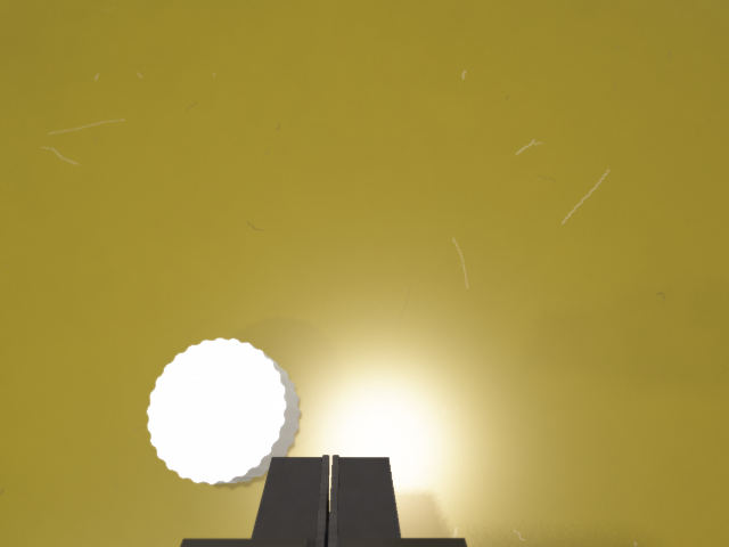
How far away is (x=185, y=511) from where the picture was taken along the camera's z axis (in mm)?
256

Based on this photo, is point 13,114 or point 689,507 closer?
point 689,507

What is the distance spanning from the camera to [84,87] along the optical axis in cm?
33.9

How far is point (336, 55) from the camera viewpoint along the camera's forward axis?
327mm

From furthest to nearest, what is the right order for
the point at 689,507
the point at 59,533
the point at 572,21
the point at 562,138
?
the point at 572,21
the point at 562,138
the point at 59,533
the point at 689,507

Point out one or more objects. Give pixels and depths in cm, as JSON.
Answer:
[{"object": "cap", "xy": [222, 413], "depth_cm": 24.0}]

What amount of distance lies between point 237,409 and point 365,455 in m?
0.06

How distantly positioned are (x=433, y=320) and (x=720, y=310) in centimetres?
12.7

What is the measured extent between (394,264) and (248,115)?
4.69 inches

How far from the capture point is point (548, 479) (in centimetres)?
24.5

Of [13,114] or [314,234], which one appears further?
[13,114]

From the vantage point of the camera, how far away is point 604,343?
261 mm

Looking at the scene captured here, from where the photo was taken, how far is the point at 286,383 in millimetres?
253

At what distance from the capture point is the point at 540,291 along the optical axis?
27.1cm

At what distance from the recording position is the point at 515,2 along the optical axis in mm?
326

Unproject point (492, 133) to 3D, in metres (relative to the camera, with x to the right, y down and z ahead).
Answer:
(0.066, -0.072, 0.301)

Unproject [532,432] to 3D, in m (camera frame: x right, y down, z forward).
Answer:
(0.072, 0.068, 0.252)

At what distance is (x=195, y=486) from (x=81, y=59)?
0.832 ft
